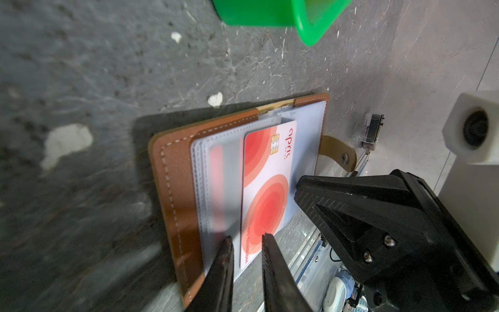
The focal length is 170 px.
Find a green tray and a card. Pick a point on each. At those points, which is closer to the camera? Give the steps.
Green tray: at (323, 13), depth ≈ 5.6 cm
Card: at (269, 144), depth ≈ 10.2 cm
Depths: 5.6 < 10.2
Closer: green tray
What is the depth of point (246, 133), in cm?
8.6
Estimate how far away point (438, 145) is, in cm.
47.6
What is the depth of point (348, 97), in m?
0.245
